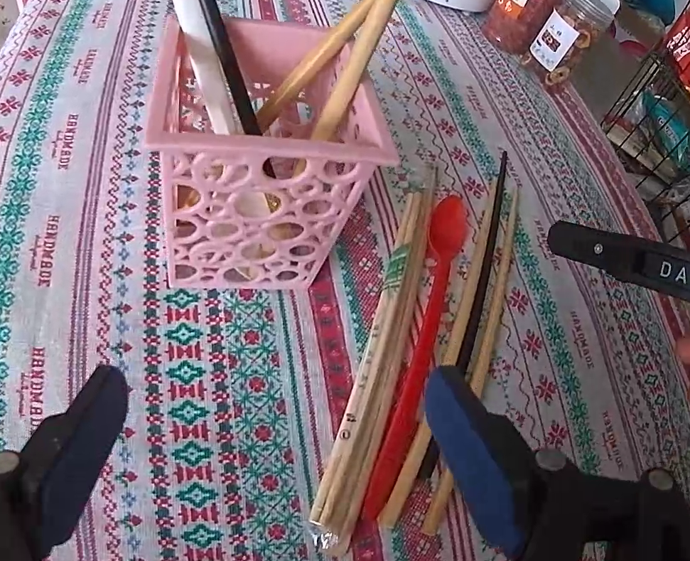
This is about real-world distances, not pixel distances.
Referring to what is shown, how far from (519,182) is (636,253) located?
0.556 feet

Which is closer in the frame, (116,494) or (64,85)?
(116,494)

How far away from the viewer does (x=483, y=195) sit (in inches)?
11.45

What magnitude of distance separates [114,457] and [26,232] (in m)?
0.120

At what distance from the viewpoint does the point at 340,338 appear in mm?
208

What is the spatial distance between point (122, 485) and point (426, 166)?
0.253 metres

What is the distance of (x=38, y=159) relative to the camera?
192 mm

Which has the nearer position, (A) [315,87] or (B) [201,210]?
(B) [201,210]

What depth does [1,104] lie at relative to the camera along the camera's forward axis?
0.640 ft

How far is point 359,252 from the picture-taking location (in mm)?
235

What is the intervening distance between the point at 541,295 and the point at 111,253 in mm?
254

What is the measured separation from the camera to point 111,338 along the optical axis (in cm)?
17.1

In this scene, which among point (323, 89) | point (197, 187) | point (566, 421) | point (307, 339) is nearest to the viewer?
point (197, 187)

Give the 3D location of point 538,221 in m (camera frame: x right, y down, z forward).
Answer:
(0.144, -0.041, 0.299)

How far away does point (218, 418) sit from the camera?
0.173 meters

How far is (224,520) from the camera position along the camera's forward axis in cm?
15.4

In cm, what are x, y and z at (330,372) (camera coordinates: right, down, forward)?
(-0.6, 4.2, 19.9)

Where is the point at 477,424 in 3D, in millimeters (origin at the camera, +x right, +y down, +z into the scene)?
(30, 32, 91)

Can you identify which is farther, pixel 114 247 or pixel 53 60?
pixel 53 60

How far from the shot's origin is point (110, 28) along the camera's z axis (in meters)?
0.253

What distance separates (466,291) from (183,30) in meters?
0.193

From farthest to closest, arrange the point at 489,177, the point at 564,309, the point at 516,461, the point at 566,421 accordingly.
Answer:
the point at 489,177
the point at 564,309
the point at 566,421
the point at 516,461

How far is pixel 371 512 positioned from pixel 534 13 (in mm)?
472
